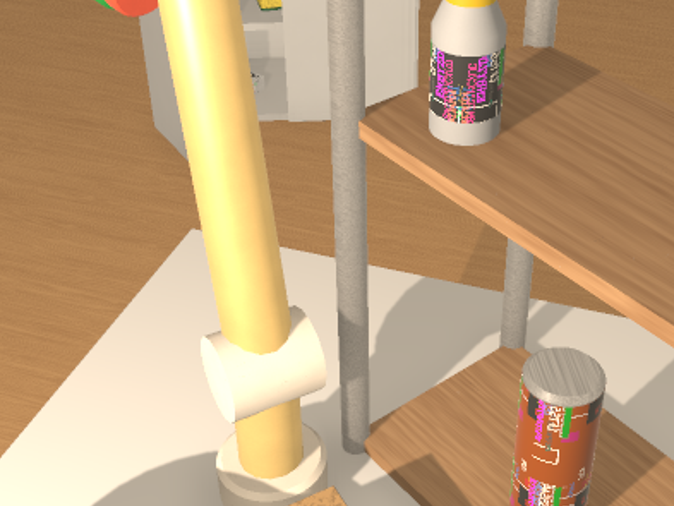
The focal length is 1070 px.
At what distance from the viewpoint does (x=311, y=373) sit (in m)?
0.70

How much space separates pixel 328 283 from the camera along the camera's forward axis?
0.98 m

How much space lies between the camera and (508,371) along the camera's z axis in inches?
33.93

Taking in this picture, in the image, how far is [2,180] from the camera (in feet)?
7.76

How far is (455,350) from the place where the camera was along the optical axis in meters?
0.90

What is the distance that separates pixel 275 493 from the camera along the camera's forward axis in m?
0.74

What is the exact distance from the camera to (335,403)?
857 millimetres

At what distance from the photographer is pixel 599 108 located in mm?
647

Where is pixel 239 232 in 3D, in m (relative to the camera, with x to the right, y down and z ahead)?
(-0.058, -0.013, 0.653)

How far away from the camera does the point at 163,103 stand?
241.6 cm
